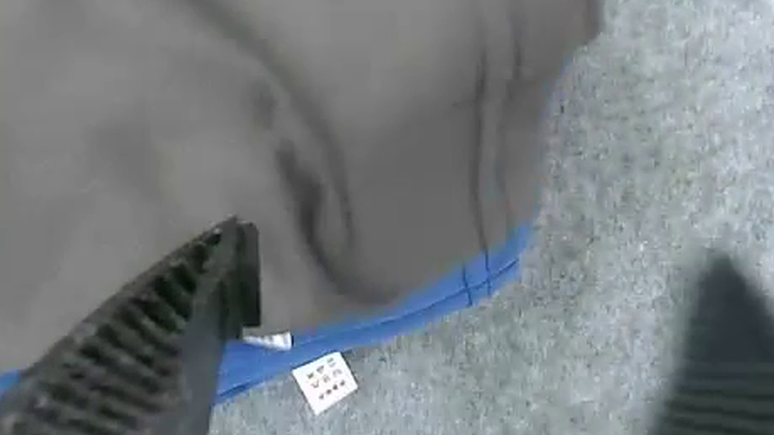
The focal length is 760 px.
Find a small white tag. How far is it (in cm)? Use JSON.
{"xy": [321, 380], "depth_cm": 21.3}
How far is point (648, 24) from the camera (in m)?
0.236
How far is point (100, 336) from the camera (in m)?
0.101
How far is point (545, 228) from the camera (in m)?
0.231
